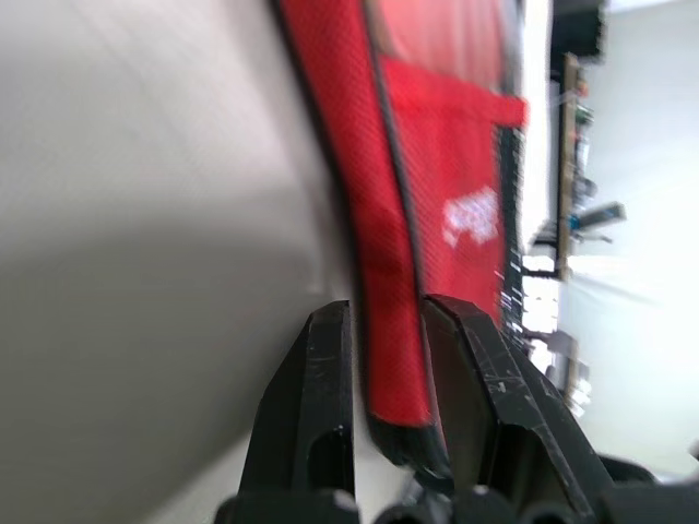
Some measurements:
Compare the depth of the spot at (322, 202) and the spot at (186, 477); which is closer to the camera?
the spot at (186, 477)
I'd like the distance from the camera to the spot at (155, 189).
about 75 millimeters
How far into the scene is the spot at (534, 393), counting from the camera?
about 67 millimeters
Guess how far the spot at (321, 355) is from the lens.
about 75 millimeters
